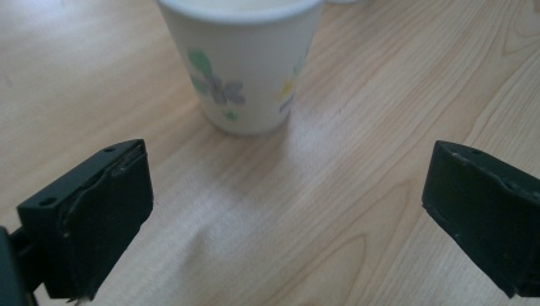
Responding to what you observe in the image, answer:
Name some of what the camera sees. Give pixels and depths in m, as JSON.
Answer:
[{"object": "cup", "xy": [245, 70], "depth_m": 0.107}]

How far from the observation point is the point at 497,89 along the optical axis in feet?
0.594

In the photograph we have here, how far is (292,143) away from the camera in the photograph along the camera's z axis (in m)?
0.155

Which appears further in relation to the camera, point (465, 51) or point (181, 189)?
point (465, 51)

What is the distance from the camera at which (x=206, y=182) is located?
142mm

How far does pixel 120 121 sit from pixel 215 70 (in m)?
0.082

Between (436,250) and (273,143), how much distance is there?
9.6 cm

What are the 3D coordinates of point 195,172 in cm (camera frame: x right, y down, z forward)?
(-3.9, 1.0, 14.4)

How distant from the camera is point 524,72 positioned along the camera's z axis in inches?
7.50

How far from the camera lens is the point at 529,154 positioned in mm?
158

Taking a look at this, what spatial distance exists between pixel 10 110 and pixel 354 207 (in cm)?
19.9

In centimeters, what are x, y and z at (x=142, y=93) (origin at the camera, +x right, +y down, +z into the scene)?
(-7.8, -3.6, 16.8)

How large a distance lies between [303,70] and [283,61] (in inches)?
3.08

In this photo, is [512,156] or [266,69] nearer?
[266,69]

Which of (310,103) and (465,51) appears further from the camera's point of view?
(465,51)

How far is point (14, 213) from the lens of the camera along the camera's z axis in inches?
5.12

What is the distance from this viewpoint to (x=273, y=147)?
0.154 m

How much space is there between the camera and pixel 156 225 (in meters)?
0.131
